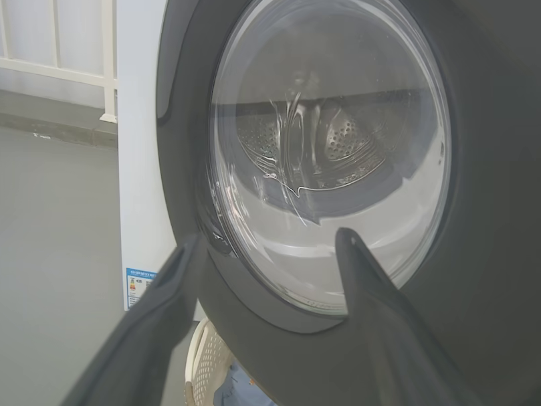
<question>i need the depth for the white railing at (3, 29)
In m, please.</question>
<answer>1.12 m</answer>
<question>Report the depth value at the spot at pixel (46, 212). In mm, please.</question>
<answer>909 mm</answer>
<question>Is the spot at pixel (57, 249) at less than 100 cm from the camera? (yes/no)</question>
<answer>yes</answer>
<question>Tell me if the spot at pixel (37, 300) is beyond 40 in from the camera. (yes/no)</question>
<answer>no</answer>
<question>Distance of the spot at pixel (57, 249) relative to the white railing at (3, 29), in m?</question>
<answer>0.91 m</answer>
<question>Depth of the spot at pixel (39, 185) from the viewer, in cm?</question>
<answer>101 cm</answer>
